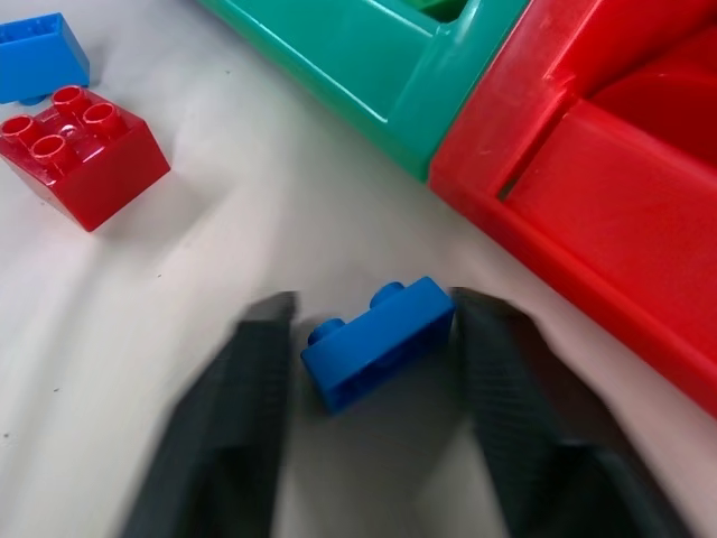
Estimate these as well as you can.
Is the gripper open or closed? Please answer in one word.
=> Open
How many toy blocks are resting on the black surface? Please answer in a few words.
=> The surface is whitish, not black.
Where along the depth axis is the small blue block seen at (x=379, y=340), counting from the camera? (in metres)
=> about 0.085 metres
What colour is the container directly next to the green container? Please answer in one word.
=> Red
